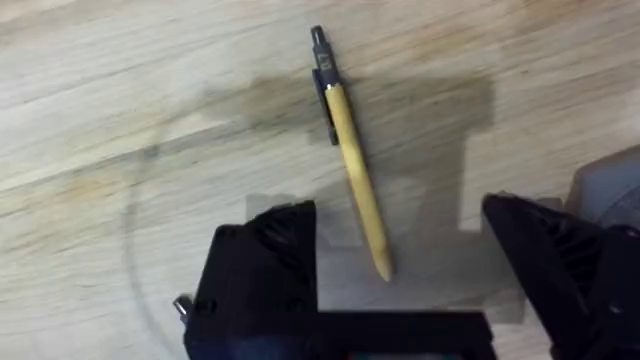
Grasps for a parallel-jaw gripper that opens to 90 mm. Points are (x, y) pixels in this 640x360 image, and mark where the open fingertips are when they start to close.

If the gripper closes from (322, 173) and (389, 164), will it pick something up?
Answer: Yes

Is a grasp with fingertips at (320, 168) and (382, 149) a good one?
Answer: Yes

